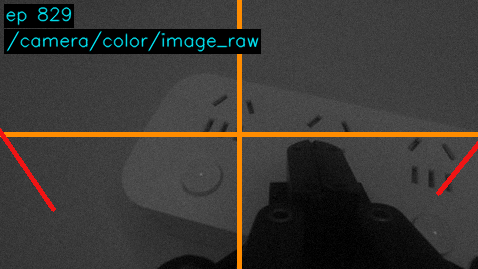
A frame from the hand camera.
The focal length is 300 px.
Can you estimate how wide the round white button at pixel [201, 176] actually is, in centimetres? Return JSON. {"answer_cm": 1.5}
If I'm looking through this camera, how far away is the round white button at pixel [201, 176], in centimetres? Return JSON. {"answer_cm": 11.3}
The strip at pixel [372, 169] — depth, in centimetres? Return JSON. {"answer_cm": 11.9}
